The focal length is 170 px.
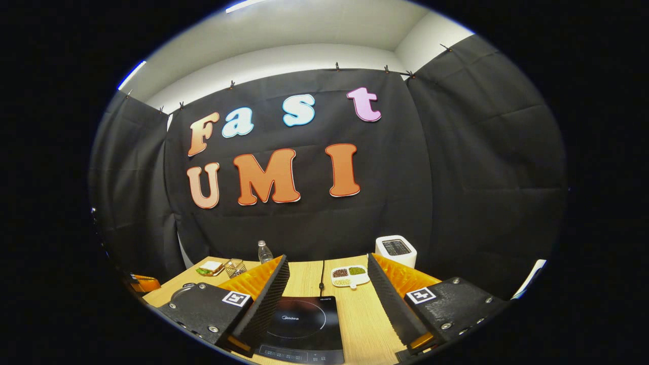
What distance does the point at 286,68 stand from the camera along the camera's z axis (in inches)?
40.39

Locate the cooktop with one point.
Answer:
(304,322)

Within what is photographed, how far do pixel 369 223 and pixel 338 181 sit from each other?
317mm

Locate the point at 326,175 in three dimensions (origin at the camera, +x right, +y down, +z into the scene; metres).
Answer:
(0.005, -0.069, 0.869)

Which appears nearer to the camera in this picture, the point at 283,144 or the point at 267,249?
the point at 267,249

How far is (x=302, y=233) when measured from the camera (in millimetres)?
855

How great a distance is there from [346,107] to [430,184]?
76.1 centimetres

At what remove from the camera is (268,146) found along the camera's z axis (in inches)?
34.37

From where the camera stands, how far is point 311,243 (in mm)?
853

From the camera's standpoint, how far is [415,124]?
888 millimetres

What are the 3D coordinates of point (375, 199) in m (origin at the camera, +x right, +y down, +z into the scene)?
(0.278, 0.084, 0.862)

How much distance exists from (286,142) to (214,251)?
0.955 meters

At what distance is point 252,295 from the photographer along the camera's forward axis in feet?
0.232

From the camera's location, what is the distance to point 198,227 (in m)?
0.821

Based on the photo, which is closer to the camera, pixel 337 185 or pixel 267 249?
pixel 267 249

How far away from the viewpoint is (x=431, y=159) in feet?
2.885

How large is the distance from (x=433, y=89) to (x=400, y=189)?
2.960 ft
